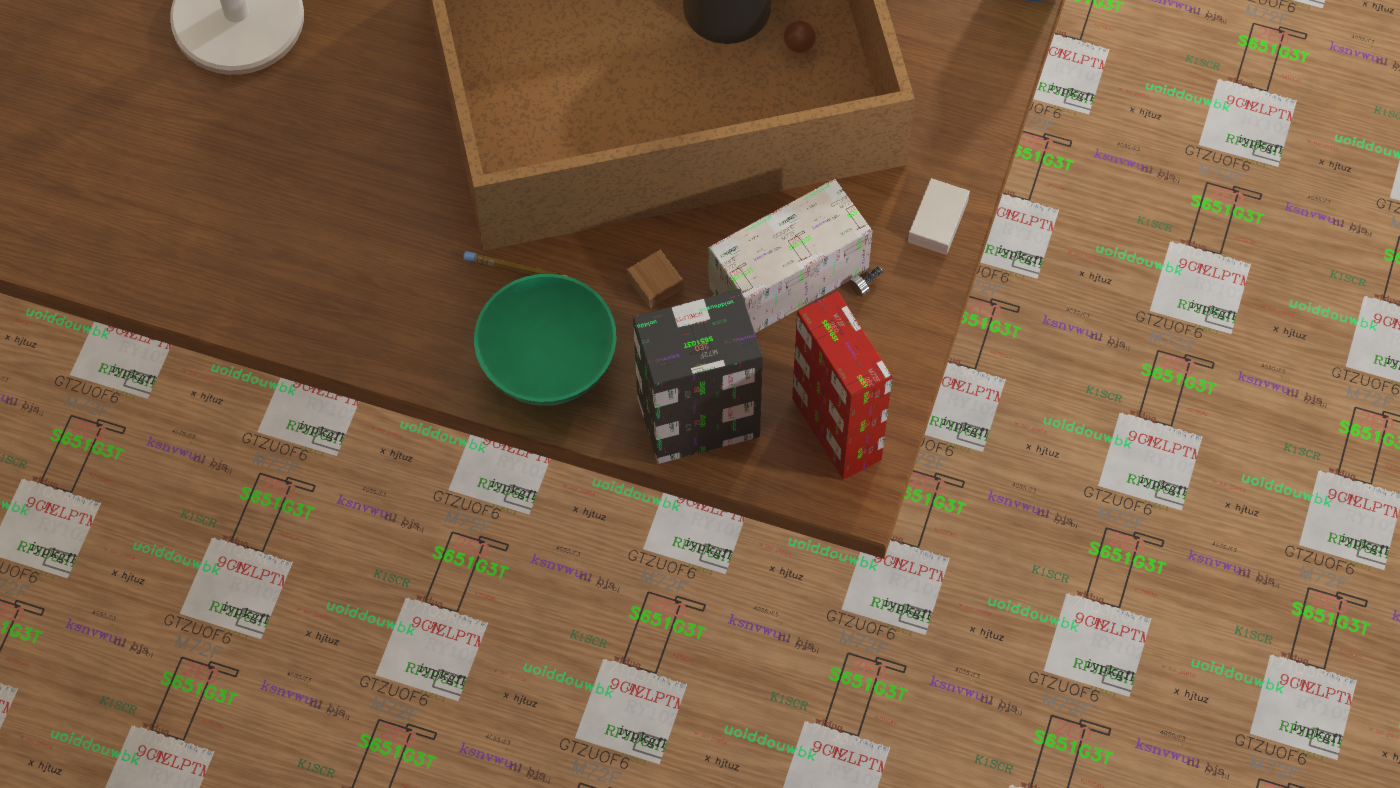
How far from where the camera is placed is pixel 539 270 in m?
2.691

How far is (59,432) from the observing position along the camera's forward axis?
3528 millimetres

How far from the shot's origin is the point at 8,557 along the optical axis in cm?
346.1

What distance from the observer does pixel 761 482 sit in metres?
2.610

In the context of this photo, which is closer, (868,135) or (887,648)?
(868,135)

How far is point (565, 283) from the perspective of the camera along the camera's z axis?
104.16 inches

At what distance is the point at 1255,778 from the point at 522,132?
1195 millimetres

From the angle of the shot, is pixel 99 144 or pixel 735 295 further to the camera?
pixel 99 144

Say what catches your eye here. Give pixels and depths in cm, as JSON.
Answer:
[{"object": "bolt", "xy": [863, 282], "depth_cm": 267.2}, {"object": "box", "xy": [840, 385], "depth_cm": 246.6}]

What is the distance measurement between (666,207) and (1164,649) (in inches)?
39.71

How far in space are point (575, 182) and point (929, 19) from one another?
40.9cm

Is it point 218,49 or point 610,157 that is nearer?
point 610,157

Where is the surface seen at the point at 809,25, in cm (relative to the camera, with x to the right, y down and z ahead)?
(10.3, -34.5, 277.4)

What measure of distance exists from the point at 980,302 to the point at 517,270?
103.4 cm

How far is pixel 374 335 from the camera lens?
2.673 m

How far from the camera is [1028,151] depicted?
368.3cm

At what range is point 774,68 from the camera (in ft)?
9.136

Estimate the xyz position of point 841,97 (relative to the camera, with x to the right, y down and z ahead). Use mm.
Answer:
(133, -278, 2771)
